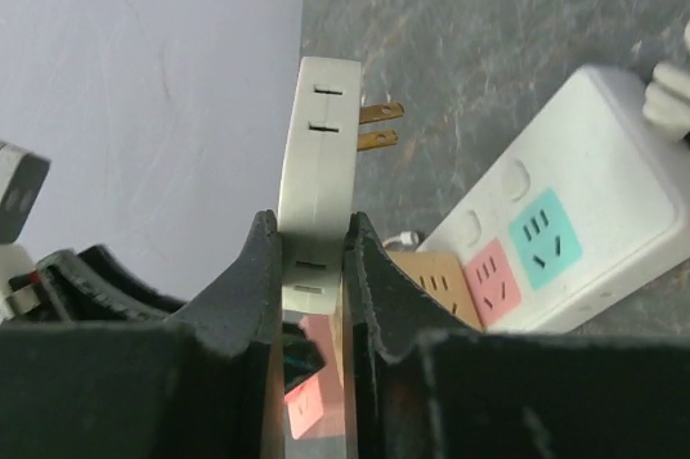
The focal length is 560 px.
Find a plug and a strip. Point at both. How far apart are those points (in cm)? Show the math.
Plug: pixel (322, 147), depth ≈ 13.1 cm
Strip: pixel (605, 174), depth ≈ 21.1 cm
Offset across the image ≈ 10.8 cm
Depth offset = 21.1 - 13.1 = 8.0 cm
Straight-line distance = √(offset across the image² + depth offset²) = √(10.8² + 8.0²) = 13.4 cm
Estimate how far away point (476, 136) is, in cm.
33.7
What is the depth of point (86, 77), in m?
0.653
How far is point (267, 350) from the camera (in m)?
0.070
